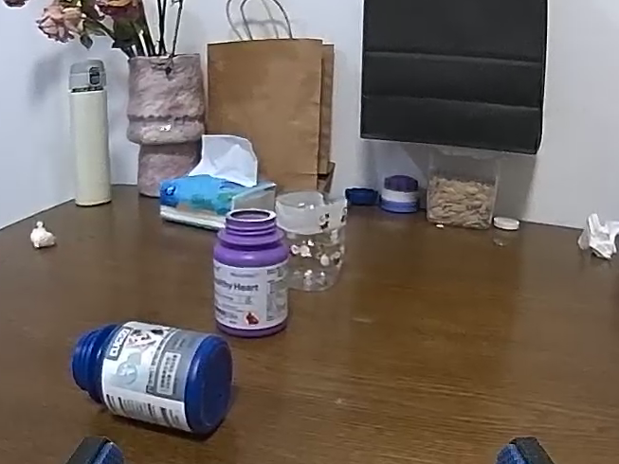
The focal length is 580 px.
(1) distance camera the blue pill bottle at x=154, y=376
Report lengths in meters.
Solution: 0.332
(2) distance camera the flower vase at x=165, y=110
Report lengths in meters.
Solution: 0.876
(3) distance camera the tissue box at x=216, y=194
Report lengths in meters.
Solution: 0.751
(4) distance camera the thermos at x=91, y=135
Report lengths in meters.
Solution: 0.855
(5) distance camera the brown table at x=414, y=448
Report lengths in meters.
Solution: 0.352
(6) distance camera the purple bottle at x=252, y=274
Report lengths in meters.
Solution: 0.462
